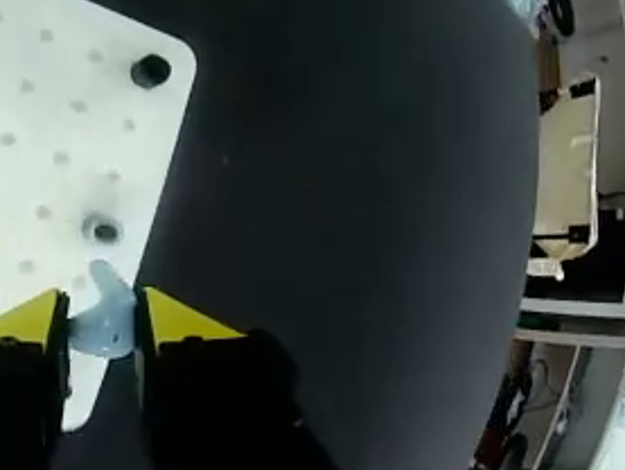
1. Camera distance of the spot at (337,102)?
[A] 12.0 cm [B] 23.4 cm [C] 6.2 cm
[B]
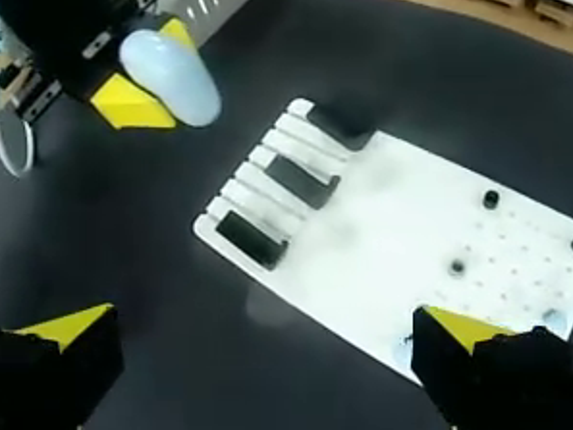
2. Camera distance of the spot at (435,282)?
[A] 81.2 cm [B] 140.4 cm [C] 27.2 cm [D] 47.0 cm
[C]
